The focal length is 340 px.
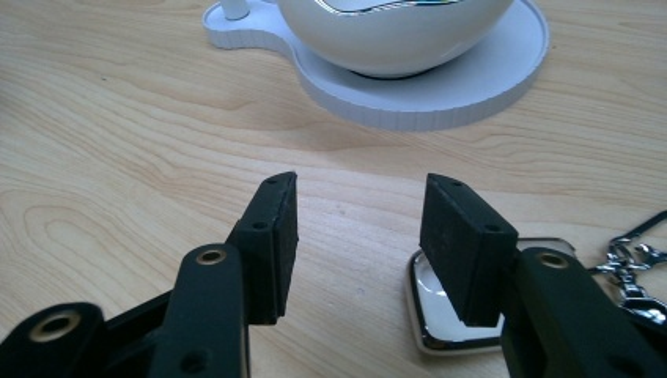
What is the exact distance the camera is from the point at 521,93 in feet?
0.66

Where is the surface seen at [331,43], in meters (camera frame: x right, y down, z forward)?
(-0.001, -0.072, 0.170)

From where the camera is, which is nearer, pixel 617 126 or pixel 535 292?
pixel 535 292

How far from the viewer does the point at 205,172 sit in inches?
7.91

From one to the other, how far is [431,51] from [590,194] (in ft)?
0.34

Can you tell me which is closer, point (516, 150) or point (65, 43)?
point (516, 150)

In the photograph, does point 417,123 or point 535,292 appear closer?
point 535,292

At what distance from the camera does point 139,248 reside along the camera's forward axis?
17.7 cm

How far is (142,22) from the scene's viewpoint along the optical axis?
1.048 ft

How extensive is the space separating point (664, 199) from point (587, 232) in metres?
0.04

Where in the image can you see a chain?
(630, 271)

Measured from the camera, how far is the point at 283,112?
222 millimetres

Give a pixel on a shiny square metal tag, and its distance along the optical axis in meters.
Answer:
[436,314], 0.128 meters

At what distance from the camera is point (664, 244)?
5.72 inches

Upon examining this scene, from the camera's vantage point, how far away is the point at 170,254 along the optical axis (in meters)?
0.17

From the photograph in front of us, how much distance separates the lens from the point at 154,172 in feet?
0.68

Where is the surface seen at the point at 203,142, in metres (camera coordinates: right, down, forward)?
(-0.082, -0.029, 0.216)

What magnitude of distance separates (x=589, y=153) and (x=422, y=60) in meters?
0.10

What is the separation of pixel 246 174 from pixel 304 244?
59 mm

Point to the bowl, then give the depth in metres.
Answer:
(394, 35), 0.155 metres
